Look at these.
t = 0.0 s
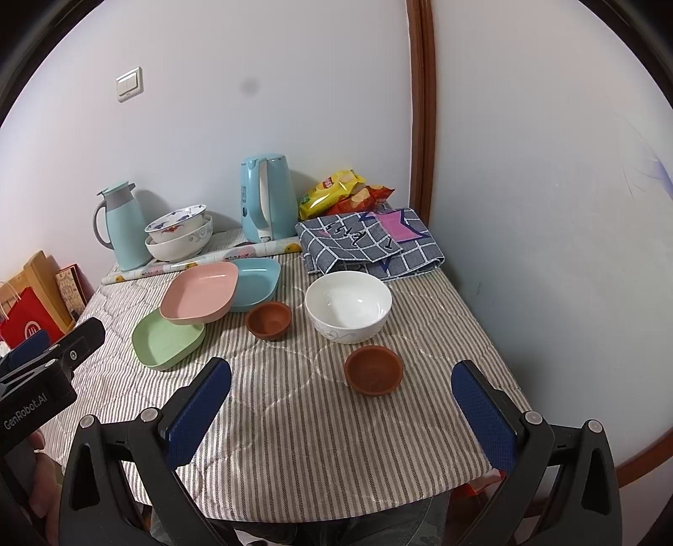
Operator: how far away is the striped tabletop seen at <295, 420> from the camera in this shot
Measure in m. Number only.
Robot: 0.279
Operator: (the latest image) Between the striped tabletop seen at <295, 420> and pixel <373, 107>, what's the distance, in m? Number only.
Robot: 0.727
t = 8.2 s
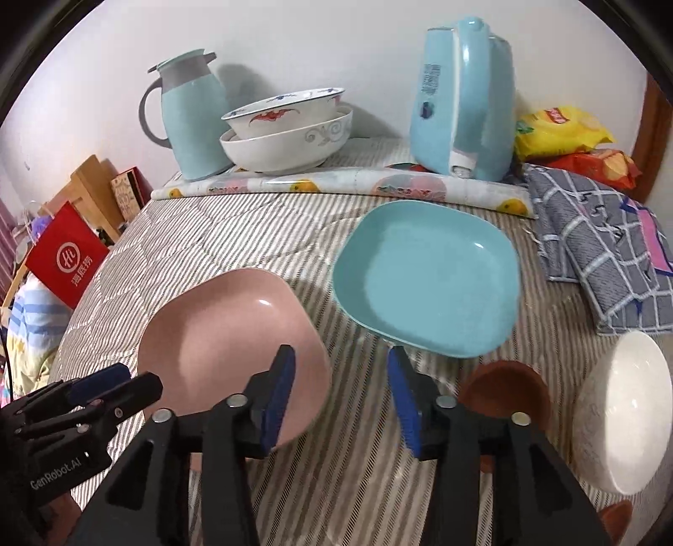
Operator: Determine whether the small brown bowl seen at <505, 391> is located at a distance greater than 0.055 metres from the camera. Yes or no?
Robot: Yes
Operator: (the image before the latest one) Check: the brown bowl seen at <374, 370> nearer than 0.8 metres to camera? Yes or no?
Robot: Yes
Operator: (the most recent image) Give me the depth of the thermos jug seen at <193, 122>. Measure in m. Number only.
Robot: 0.305
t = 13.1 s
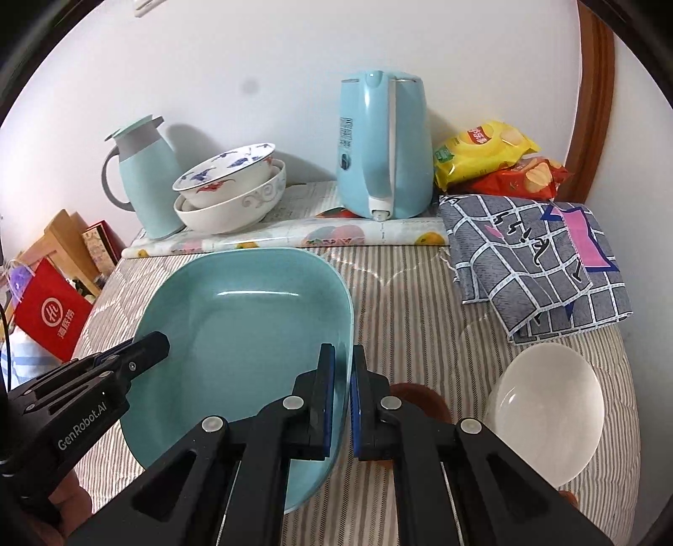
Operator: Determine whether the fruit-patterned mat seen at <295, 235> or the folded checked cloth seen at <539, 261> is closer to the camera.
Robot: folded checked cloth
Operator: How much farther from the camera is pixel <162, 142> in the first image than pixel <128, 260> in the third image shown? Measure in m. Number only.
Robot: 0.097
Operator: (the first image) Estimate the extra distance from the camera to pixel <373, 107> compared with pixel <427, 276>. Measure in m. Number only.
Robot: 0.087
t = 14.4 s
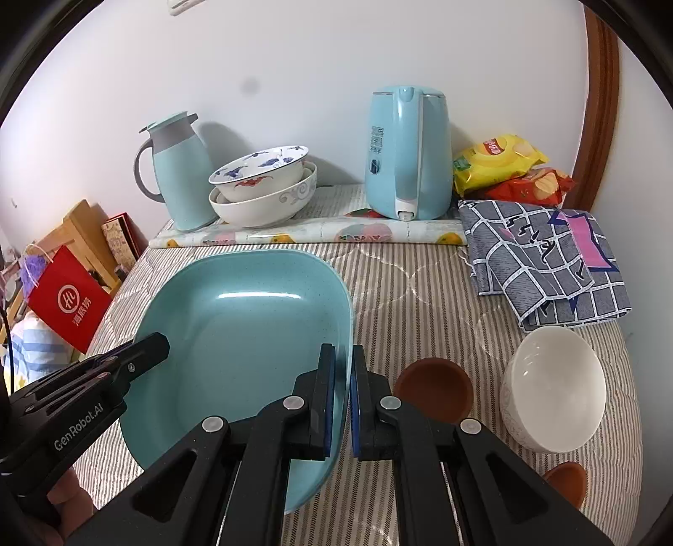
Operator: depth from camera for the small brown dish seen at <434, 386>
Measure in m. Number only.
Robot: 0.219
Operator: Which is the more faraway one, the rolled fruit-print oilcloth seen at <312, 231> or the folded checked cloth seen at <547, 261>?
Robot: rolled fruit-print oilcloth
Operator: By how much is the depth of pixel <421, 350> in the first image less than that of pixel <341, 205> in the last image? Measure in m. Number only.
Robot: 0.092
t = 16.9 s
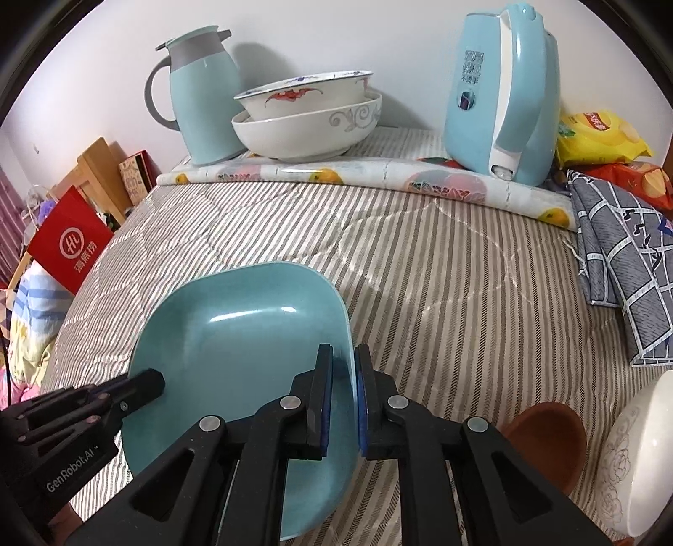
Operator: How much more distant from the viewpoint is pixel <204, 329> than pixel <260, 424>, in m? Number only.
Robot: 0.097
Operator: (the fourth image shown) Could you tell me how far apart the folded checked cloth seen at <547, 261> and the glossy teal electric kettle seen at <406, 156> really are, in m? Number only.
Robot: 0.228
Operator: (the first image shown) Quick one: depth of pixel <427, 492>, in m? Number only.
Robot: 0.202
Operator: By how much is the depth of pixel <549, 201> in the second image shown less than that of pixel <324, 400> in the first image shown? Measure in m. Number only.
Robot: 0.118
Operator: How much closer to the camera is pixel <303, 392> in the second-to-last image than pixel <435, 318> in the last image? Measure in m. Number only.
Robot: 0.085
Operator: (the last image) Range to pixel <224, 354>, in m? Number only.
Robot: 0.152
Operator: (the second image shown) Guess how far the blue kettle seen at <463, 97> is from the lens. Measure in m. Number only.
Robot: 0.162
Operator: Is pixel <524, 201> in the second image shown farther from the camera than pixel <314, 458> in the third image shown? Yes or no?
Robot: Yes
